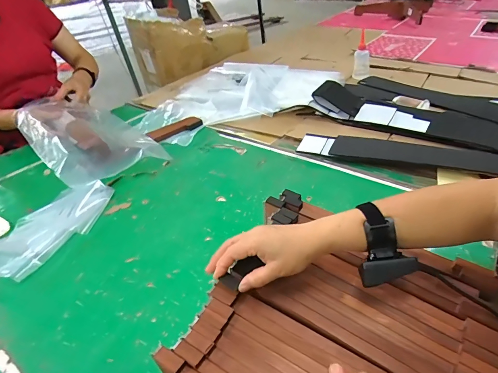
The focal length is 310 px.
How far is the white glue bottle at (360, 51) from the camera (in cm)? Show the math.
Endpoints: (363, 28), (358, 80)
True span ≈ 18.5 cm
Apparent span = √((363 - 358)² + (80 - 28)²) = 52 px
Depth = focal length · true span / apparent span = 310 · 18.5 / 52 = 110.3 cm
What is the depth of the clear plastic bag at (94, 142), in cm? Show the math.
Endpoints: (18, 111), (171, 159)
True span ≈ 42.6 cm
Apparent span = √((171 - 18)² + (159 - 111)²) = 160 px
Depth = focal length · true span / apparent span = 310 · 42.6 / 160 = 82.5 cm
